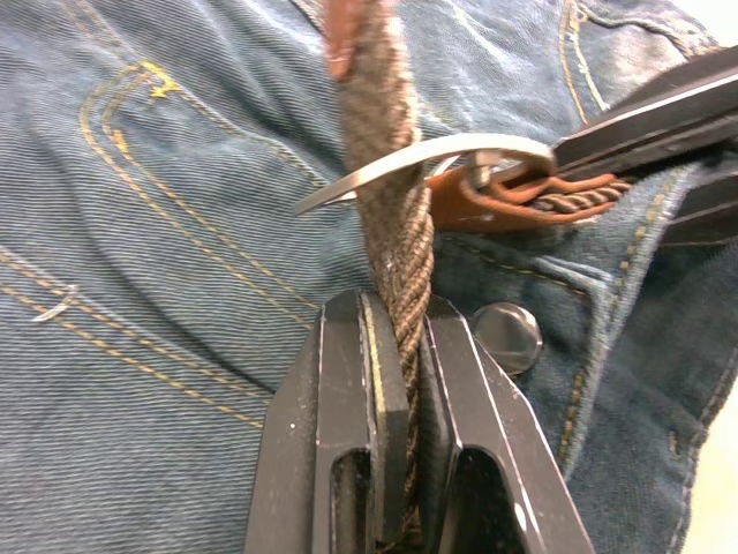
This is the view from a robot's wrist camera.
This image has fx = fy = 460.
sensor-to-surface at x=346, y=29 distance (inches): 2.7
farther item, the braided belt near x=392, y=231 vs the surface at x=224, y=195: surface at x=224, y=195
the surface at x=558, y=421-the surface at x=298, y=151 closer to camera: surface at x=558, y=421
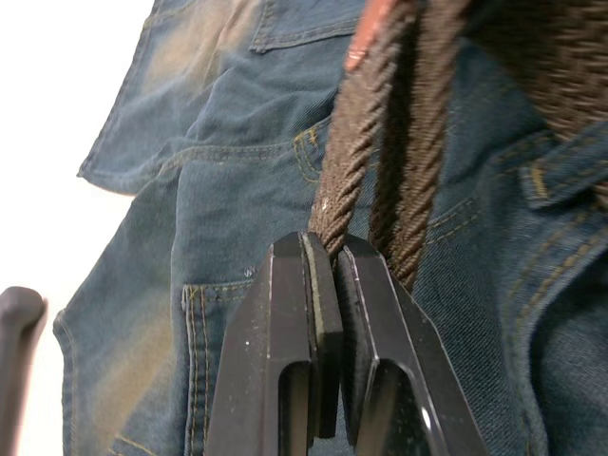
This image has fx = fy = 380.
sensor-to-short denim strip near x=560, y=166 distance (inches): 4.8
farther item, the surface at x=379, y=116 vs the surface at x=463, y=155: surface at x=463, y=155
the surface at x=141, y=332-the surface at x=353, y=69 closer to camera: surface at x=353, y=69
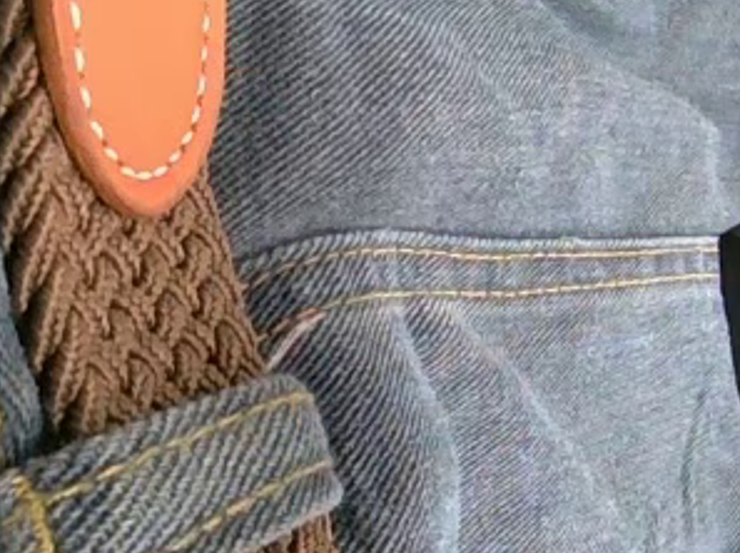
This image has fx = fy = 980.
sensor-to-surface at x=332, y=354 distance (inches): 4.6
farther item, the surface at x=591, y=457 vs the surface at x=193, y=302: surface at x=591, y=457
the surface at x=726, y=48-the surface at x=584, y=257 closer to camera: surface at x=584, y=257
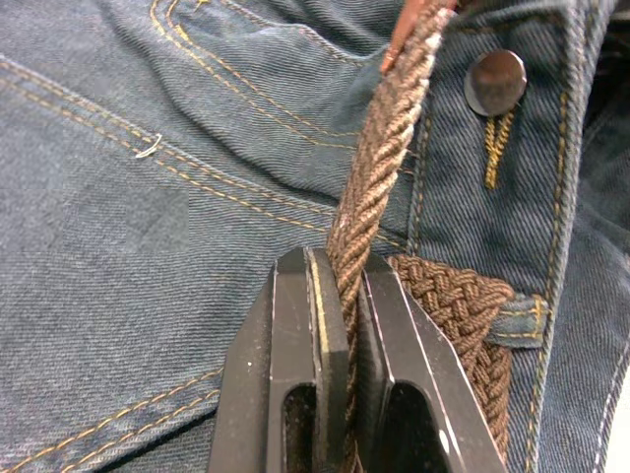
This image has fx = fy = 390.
sensor-to-surface at x=46, y=264 distance (inches): 3.9
farther item, the surface at x=478, y=115 vs the braided belt near x=379, y=168: surface at x=478, y=115
the surface at x=123, y=272-the surface at x=453, y=369 closer to camera: surface at x=453, y=369
